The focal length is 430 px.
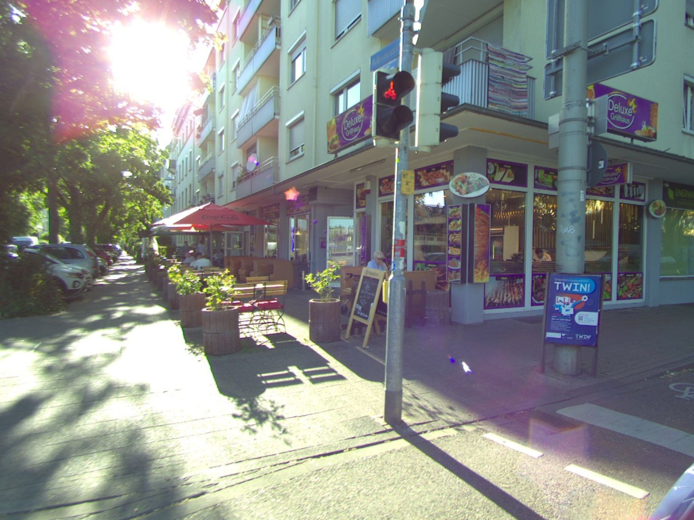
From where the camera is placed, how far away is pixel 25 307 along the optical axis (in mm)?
9347

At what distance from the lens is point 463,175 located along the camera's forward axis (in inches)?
305

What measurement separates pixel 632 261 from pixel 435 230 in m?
4.92

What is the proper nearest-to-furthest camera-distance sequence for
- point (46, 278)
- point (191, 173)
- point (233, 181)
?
point (46, 278) → point (233, 181) → point (191, 173)

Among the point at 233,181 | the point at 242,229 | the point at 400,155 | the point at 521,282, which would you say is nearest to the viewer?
the point at 400,155

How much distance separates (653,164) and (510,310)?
474cm

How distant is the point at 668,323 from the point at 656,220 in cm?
359

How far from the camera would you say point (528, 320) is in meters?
8.23

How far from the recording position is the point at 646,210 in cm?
1083

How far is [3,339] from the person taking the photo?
7032mm

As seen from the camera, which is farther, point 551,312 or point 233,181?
point 233,181

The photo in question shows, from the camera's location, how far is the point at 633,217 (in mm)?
10950

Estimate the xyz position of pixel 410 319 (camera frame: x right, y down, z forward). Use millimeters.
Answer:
(1114, 1010, 7626)

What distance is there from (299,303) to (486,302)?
4702mm

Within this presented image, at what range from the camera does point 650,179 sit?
10.7 m

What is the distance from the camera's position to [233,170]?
83.1 ft

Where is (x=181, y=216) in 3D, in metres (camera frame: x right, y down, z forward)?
(-5.86, -1.48, 15.45)

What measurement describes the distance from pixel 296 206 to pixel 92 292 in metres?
7.25

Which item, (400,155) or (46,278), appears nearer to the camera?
(400,155)

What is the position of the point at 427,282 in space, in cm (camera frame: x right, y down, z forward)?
(161, 42, 861)

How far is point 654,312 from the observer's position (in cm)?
951

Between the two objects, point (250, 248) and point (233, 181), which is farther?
point (233, 181)

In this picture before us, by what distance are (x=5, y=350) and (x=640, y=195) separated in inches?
515
